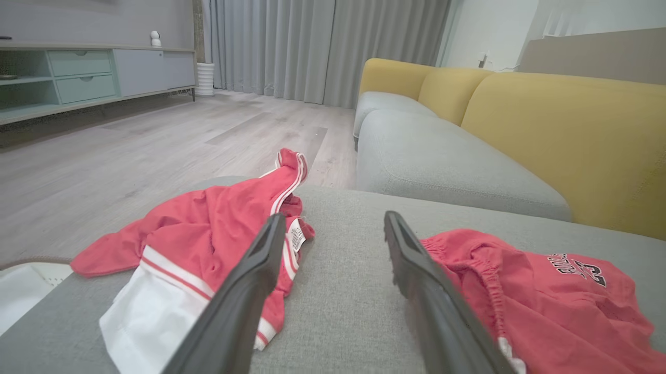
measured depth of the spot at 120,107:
2.16 meters
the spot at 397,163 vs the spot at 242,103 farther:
the spot at 242,103
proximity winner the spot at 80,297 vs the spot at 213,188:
the spot at 80,297
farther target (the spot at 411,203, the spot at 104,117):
the spot at 104,117
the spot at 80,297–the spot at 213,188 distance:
0.17 meters
